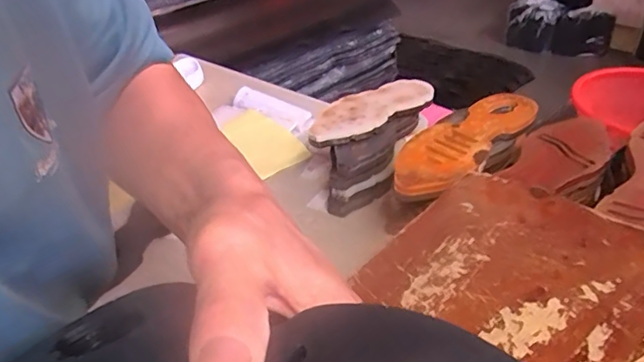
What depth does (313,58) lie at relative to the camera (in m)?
1.73

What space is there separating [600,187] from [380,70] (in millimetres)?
1405

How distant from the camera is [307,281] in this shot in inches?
7.89

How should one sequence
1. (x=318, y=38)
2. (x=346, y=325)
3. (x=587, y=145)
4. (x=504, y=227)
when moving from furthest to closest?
(x=318, y=38) > (x=587, y=145) > (x=504, y=227) > (x=346, y=325)

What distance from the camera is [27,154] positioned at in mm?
243

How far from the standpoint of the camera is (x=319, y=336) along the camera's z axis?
15.5cm

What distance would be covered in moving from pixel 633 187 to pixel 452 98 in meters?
1.79

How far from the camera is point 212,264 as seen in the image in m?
0.17

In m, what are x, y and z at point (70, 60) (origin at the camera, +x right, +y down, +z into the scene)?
(-0.135, -0.065, 0.279)

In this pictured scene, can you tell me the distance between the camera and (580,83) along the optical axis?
1437mm

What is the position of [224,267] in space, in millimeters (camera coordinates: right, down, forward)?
(-32, 28, 170)

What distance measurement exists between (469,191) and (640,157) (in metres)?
0.26

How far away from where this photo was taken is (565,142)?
0.67 m

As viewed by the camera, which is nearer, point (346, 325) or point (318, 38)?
point (346, 325)

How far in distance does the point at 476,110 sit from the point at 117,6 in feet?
1.87

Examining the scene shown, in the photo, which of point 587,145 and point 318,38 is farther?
point 318,38

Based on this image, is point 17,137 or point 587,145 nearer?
point 17,137

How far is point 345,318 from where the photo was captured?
0.16 meters

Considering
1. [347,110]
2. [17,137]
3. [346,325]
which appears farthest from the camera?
[347,110]

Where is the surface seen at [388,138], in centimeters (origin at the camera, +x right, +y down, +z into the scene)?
(10.2, -6.5, 79.8)

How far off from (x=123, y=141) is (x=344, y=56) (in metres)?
1.54

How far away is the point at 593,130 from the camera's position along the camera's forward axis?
68.0 centimetres

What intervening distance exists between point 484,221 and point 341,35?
1406mm
